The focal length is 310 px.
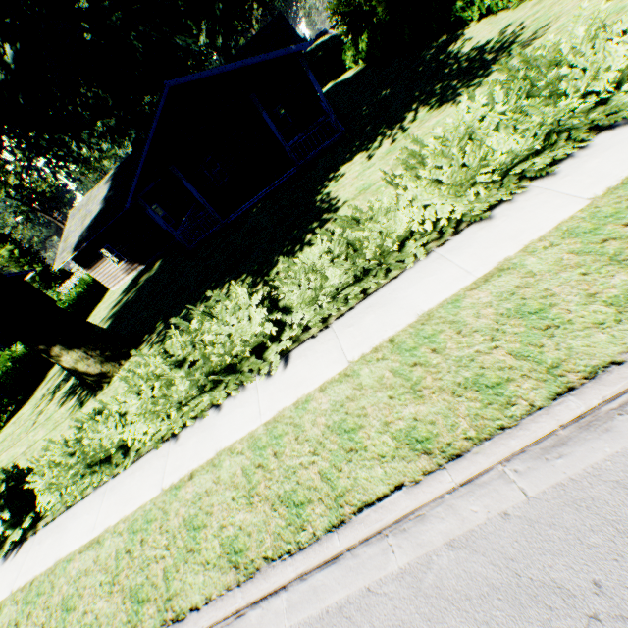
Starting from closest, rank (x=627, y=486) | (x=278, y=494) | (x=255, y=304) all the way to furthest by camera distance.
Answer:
(x=627, y=486), (x=278, y=494), (x=255, y=304)

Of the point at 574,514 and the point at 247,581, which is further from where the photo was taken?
the point at 247,581

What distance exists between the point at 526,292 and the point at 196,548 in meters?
5.47

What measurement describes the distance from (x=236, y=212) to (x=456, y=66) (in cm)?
1118

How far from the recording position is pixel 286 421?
484cm

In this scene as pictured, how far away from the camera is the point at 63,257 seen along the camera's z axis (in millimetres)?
21719

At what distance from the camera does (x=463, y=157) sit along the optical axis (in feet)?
17.5

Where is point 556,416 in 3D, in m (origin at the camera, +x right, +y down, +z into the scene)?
(2.25, 0.95, 2.91)

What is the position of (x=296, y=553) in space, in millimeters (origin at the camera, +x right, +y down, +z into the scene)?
(-189, 2640, 3455)

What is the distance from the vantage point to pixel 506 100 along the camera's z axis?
17.3 ft

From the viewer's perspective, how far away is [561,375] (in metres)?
3.11

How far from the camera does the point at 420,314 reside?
4691 millimetres

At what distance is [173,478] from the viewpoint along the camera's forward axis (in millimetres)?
5512

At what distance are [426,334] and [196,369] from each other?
12.9 feet

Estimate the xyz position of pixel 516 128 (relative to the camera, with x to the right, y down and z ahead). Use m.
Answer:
(3.11, -2.86, 4.82)

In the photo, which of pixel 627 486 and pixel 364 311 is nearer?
pixel 627 486

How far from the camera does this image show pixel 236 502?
4367 mm

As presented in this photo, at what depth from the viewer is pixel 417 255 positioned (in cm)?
544

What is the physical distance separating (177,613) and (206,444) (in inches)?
88.1

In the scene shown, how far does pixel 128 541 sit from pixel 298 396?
3.67 meters

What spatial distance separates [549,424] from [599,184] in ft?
11.9

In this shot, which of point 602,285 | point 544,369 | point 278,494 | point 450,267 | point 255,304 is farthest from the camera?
point 255,304

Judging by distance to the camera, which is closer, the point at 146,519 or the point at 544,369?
the point at 544,369
